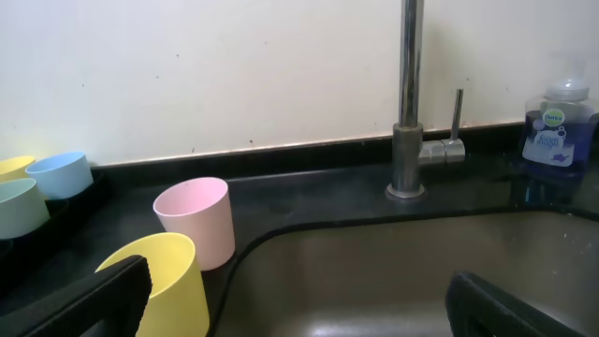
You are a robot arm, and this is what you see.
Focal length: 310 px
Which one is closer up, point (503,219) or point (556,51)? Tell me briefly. That's point (503,219).
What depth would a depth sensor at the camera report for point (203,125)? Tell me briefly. About 18.7 in.
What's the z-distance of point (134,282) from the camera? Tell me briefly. Estimated at 3.5 in.
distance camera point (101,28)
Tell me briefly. About 16.5 in from the camera.
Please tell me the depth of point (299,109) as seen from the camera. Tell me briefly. Roughly 18.2 in.
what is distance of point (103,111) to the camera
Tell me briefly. Its depth is about 18.4 in.
